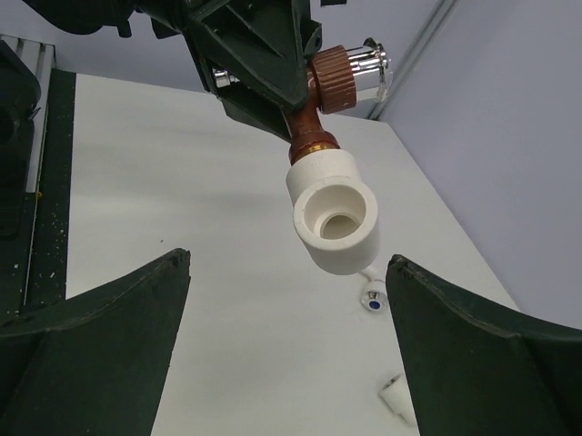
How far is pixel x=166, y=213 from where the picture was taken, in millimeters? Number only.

476

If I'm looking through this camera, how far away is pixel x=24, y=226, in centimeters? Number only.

39.0

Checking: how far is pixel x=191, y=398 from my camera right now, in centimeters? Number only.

34.7

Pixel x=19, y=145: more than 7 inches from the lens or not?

Yes

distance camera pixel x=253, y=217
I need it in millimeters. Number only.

531

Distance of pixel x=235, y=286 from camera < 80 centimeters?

Yes

